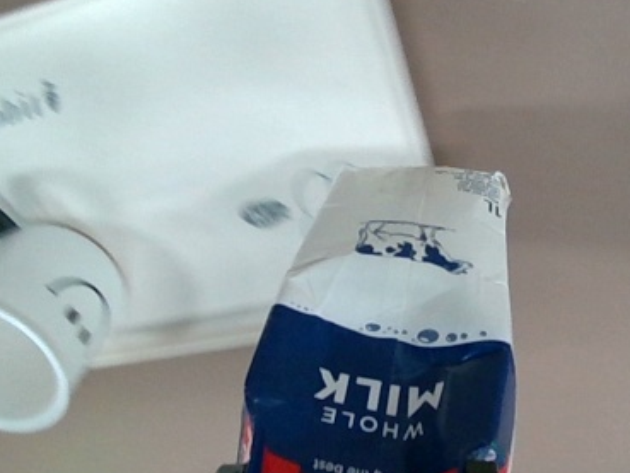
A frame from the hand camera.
Operator: Checking: how far is the milk at 388,386 from my camera right now? No need to be exact.
Robot: about 0.15 m
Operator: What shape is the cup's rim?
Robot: Round
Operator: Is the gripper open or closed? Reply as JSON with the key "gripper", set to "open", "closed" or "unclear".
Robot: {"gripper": "open"}
Operator: Tell me how far into the scene the tray at 192,96 sits, measured from the camera. No need to be exact.
Robot: about 0.36 m
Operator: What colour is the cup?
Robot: White
Operator: I'd like the distance from the camera to the spot at pixel 391,344. No need to be exact.
Robot: about 0.16 m
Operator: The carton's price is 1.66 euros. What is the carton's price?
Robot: The carton's price is 1.66 euros.
Operator: The spot at pixel 598,262 is how far from the camera? No need to be exact.
Robot: about 0.36 m
